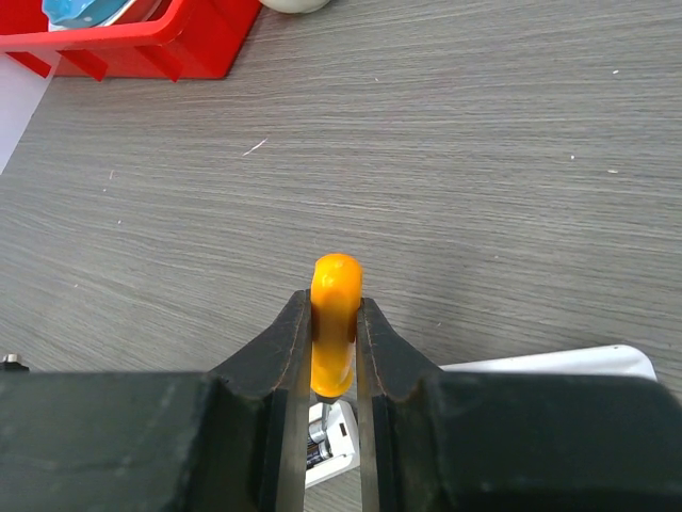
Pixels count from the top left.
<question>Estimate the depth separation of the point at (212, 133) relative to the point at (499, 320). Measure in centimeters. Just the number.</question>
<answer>15.6</answer>
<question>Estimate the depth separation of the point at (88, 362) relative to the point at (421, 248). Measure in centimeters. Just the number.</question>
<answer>9.4</answer>
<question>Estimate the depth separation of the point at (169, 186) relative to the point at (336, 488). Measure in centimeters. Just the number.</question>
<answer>15.1</answer>
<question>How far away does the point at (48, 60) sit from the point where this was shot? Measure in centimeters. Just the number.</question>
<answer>52.2</answer>
